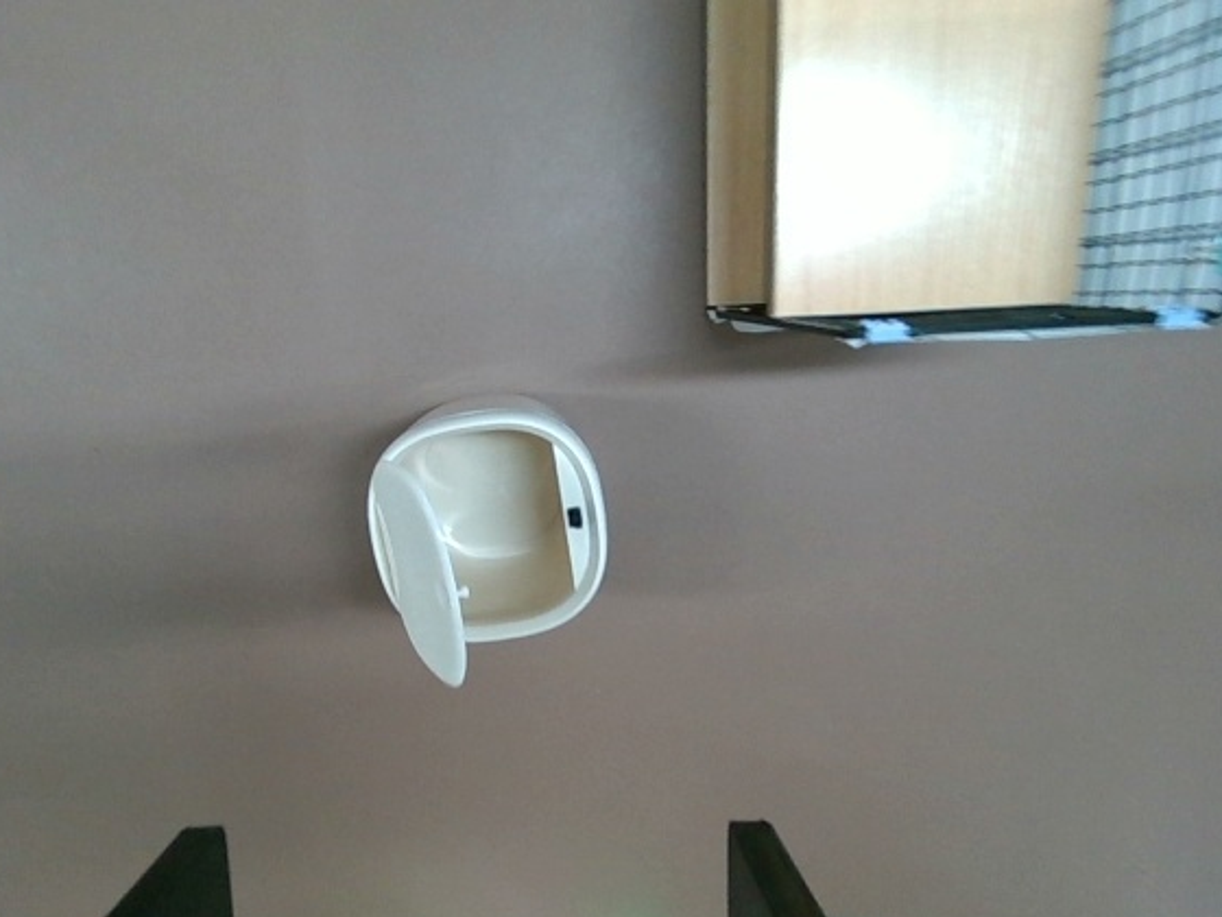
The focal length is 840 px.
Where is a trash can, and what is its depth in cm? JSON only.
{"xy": [487, 536], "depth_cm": 56.9}
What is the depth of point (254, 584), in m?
0.625
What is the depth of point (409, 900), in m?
0.702
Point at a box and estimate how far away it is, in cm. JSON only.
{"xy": [913, 153], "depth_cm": 41.0}
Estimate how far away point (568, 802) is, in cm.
68.1
